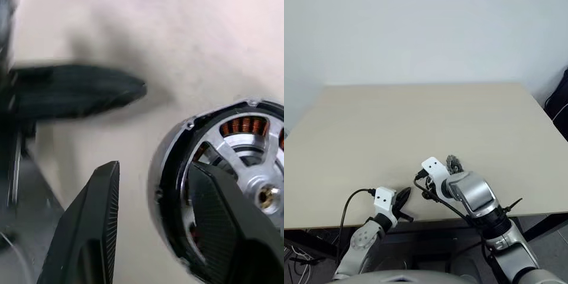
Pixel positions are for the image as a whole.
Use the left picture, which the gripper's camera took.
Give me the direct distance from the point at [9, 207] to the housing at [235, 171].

Approximately 114 millimetres.

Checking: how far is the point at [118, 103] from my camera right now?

132 millimetres from the camera.

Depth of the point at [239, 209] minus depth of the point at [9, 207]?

Depth difference is -54 millimetres.

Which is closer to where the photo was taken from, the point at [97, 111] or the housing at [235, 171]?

The housing at [235, 171] is in front.

